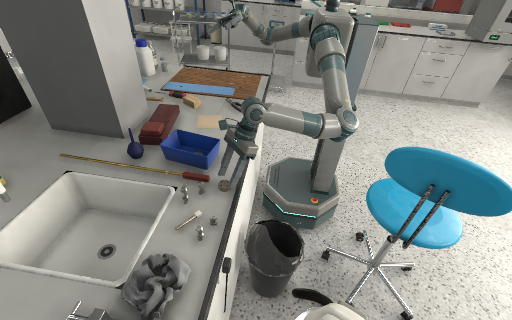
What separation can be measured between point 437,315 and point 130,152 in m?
1.854

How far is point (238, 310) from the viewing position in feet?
4.683

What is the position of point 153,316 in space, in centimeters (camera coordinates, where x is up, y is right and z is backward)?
(-35.1, -23.0, -57.1)

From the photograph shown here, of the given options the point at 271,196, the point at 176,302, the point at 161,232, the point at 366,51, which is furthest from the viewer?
the point at 271,196

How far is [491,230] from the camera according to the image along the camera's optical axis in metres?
1.989

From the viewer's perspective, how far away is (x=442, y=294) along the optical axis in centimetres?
157.0

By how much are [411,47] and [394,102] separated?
747 mm

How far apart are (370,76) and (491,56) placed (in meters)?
1.470

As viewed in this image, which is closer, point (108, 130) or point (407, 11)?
point (108, 130)

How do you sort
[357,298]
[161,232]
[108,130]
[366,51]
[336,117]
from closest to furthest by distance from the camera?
1. [161,232]
2. [336,117]
3. [108,130]
4. [366,51]
5. [357,298]

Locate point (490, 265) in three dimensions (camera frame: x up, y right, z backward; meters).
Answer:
(-0.723, 1.607, -1.748)

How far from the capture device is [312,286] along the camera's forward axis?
1559mm

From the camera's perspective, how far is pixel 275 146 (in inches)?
106.11

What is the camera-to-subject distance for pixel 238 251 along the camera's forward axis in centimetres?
135.3

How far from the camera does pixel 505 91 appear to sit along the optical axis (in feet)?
14.505

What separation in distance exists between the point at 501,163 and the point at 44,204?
149.59 inches

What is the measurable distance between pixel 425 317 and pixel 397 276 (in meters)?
0.245

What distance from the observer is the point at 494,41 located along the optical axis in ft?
10.169

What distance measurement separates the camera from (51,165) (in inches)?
37.23

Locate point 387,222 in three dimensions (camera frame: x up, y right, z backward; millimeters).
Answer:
(-278, 585, -1135)

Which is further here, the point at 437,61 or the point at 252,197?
the point at 437,61

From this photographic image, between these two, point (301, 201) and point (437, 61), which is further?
point (437, 61)

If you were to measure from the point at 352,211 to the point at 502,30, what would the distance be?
304.5cm
